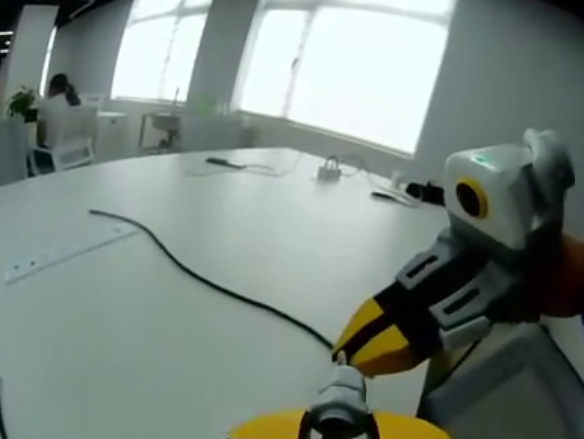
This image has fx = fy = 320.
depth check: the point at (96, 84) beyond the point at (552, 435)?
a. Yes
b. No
a.

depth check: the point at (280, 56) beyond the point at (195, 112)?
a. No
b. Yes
a.

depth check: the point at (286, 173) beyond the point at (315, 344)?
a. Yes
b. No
a.

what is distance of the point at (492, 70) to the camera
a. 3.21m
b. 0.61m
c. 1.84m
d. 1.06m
c.

